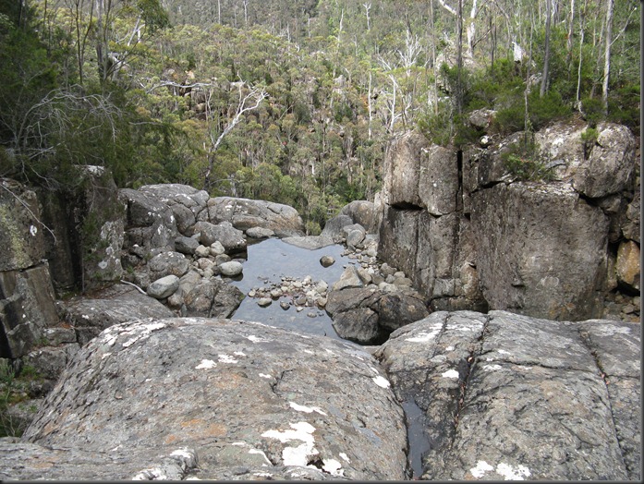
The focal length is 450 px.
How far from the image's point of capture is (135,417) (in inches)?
151

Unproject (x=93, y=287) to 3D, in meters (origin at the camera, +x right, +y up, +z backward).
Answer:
(-5.67, -1.14, -11.08)

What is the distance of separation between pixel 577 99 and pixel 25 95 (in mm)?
12349

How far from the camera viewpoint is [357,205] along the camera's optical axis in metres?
23.2

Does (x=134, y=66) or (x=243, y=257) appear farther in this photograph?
(x=134, y=66)

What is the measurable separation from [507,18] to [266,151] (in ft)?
73.3

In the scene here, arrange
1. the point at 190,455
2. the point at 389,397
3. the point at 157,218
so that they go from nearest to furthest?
the point at 190,455 < the point at 389,397 < the point at 157,218

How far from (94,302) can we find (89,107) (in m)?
5.04

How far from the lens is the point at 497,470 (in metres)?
3.58

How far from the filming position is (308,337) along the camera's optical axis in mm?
5602

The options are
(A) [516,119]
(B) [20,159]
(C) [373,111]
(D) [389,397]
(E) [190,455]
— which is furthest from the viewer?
(C) [373,111]

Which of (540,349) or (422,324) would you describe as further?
(422,324)

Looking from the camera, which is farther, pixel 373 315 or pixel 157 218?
pixel 157 218

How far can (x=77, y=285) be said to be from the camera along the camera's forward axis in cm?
1081

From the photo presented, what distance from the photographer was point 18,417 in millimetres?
6902

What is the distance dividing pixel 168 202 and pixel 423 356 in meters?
14.7

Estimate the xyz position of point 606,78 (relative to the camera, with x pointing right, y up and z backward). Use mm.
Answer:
(6518, 3756, -10211)

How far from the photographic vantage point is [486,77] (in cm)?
1459

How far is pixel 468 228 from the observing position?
1247 centimetres

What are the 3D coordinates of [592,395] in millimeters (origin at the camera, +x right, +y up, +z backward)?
(2514, -1429, -4141)

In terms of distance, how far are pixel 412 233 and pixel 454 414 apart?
10.7 metres

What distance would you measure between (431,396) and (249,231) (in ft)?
53.4

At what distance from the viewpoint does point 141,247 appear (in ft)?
46.6
